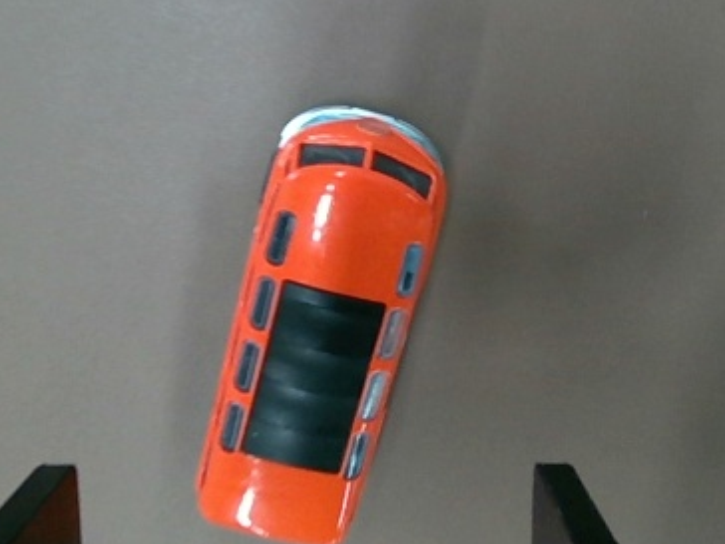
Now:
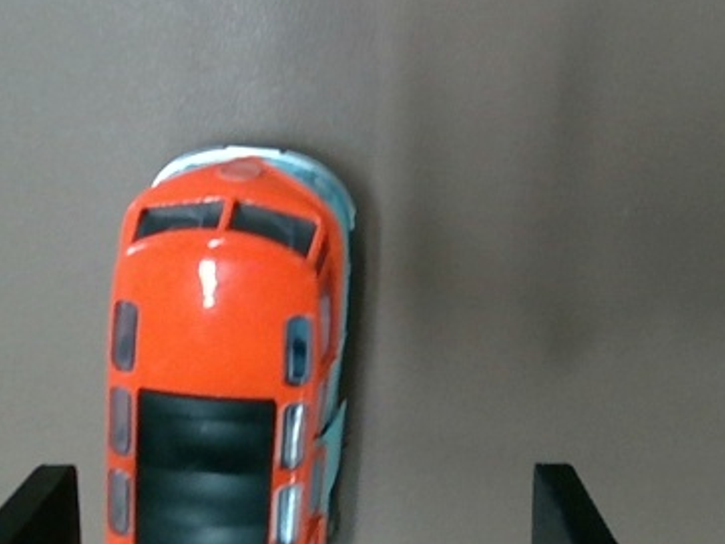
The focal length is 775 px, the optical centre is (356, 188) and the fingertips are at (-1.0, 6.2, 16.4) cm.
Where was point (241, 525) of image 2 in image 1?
[339, 396]
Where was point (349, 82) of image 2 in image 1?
[452, 73]
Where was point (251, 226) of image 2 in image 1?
[386, 170]
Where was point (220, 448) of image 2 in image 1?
[336, 335]
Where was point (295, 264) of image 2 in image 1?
[419, 203]
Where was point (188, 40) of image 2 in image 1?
[330, 22]
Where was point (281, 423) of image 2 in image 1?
[386, 323]
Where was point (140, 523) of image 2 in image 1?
[261, 384]
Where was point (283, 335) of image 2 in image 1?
[402, 256]
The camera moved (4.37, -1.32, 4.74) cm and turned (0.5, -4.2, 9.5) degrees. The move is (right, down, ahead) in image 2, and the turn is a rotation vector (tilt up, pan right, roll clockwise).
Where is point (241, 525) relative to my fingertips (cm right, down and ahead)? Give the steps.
Match in image 1: (339, 396)
Lens distortion: small
Without the rotation = (339, 396) rotated by (-0.5, 4.2, -9.5) degrees = (431, 399)
Shift in x = 431 - 241 = 190 px
Pixels from centre = 431 - 356 = 75 px
Depth = (focal length * move right - pixels from centre * move ahead) / shift = (775 * 4.37 - 75 * 4.74) / 190 = (3386.75 - 355.5) / 190 = 3031.25 / 190 = 16.0 cm
Right of the camera = (x - centre x) * depth / focal length = (241 - 356) * 16.0 / 775 = -2.4 cm
Down from the camera = (y - centre y) * depth / focal length = (525 - 188) * 16.0 / 775 = 7.0 cm
From the fingertips = (right, down, depth) - fingertips = (-2.4, 7.0, 16.0) - (-1.0, 6.2, 16.4) = (-1.4, 0.8, -0.4) cm
Between the fingers? yes
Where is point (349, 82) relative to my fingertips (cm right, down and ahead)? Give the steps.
Match in image 1: (452, 73)
Lens distortion: small
Without the rotation = (452, 73) rotated by (-0.5, 4.2, -9.5) degrees = (490, 60)
Shift in x = 490 - 349 = 141 px
Pixels from centre = 490 - 356 = 134 px
Depth = (focal length * move right - pixels from centre * move ahead) / shift = (775 * 4.37 - 134 * 4.74) / 141 = (3386.75 - 635.16) / 141 = 2751.59 / 141 = 19.5 cm
Right of the camera = (x - centre x) * depth / focal length = (349 - 356) * 19.5 / 775 = -0.2 cm
Down from the camera = (y - centre y) * depth / focal length = (82 - 188) * 19.5 / 775 = -2.7 cm
From the fingertips = (right, down, depth) - fingertips = (-0.2, -2.7, 19.5) - (-1.0, 6.2, 16.4) = (0.8, -8.9, 3.1) cm
Between the fingers? no
